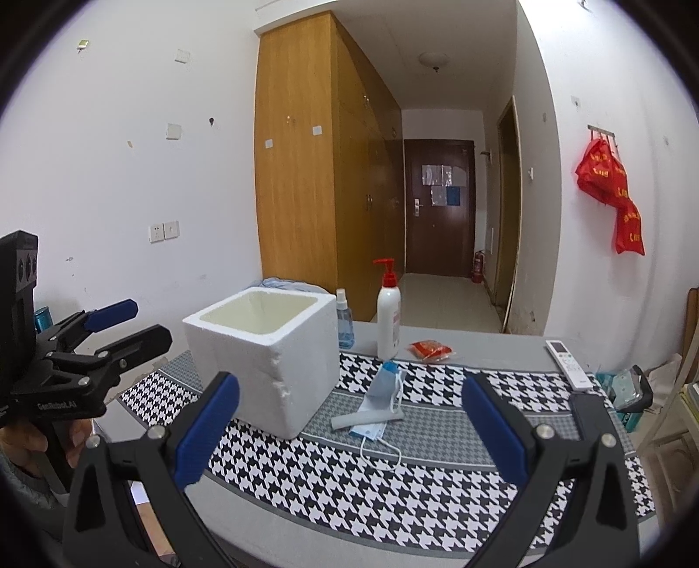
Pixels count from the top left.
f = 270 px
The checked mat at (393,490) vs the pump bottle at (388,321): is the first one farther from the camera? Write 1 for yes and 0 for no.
0
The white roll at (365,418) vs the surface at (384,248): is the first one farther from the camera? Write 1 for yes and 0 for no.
0
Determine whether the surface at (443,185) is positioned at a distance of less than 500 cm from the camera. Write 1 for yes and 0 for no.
1
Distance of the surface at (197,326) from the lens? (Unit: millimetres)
322 mm.
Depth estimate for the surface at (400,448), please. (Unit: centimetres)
31.4 cm.
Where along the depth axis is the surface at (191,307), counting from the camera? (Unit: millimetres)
1285 mm.
